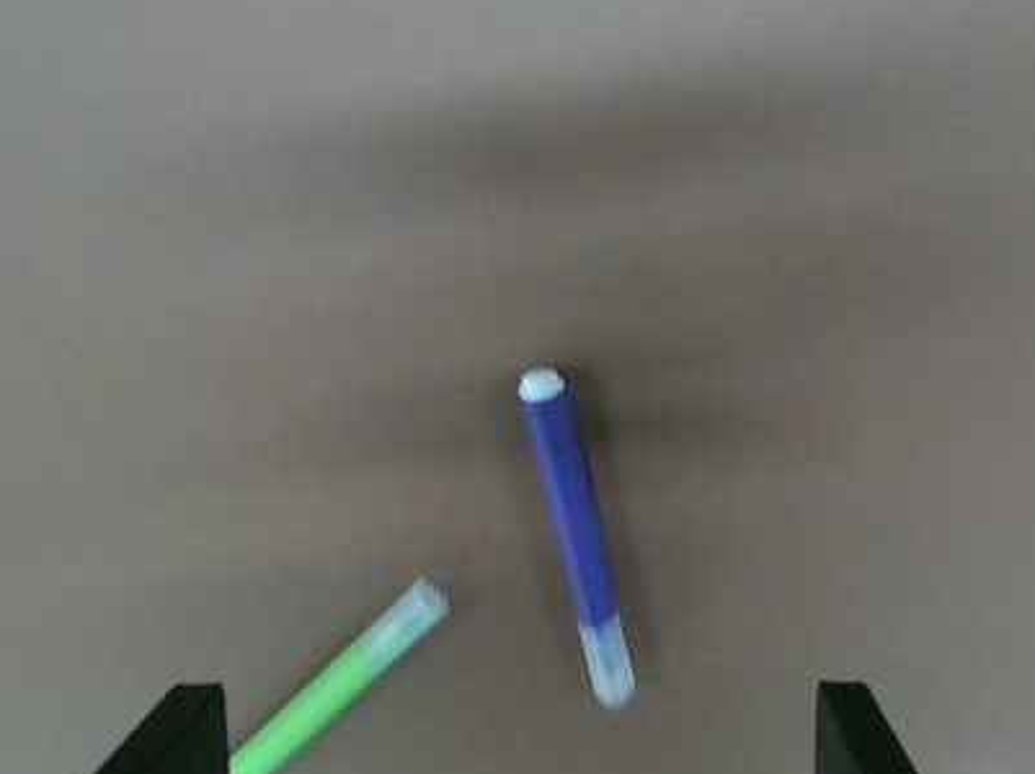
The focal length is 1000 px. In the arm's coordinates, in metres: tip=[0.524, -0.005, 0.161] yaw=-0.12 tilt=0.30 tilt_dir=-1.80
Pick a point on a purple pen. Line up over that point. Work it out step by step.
Purple pen: pixel (545, 401)
Spot straight below the gripper: (570, 316)
Error right in the picture: about -0.008 m
Error up in the picture: about -0.026 m
Picture right, in the arm's axes = (cos(yaw), sin(yaw)) = (cos(-0.12), sin(-0.12)) = (0.993, -0.120)
Picture up, in the arm's axes = (-sin(yaw), cos(yaw)) = (0.120, 0.993)
Move = error right * picture right + error up * picture up = -0.008 * (0.993, -0.120) + (-0.026) * (0.120, 0.993) = (-0.011, -0.025) m
Goal = tip + move = (0.524, -0.005) + (-0.011, -0.025) = (0.513, -0.030) m
Length of the move = sqrt((-0.011)^2 + (-0.025)^2) = 0.027 m
Lined up already (within 0.02 m)? 0.027 >= 0.02, so no
